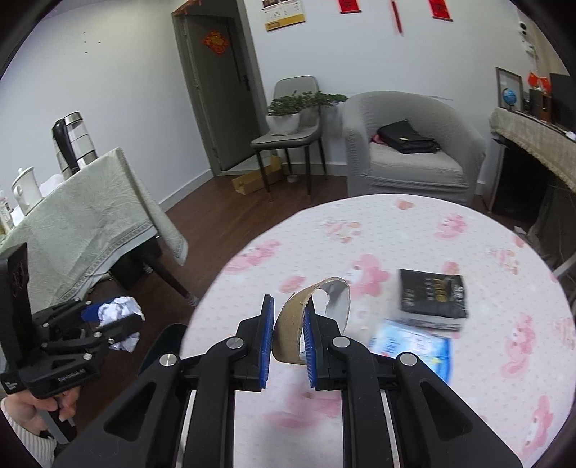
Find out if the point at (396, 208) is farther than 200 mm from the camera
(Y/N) Y.
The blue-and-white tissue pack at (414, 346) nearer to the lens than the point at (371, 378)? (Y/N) N.
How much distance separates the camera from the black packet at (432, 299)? I'd say 156 mm.
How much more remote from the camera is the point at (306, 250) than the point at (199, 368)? Around 213 mm deeper.
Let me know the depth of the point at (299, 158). Close to 1746 mm.
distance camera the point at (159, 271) I'd say 725 mm.
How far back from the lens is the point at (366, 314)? I'd estimate 190 mm.
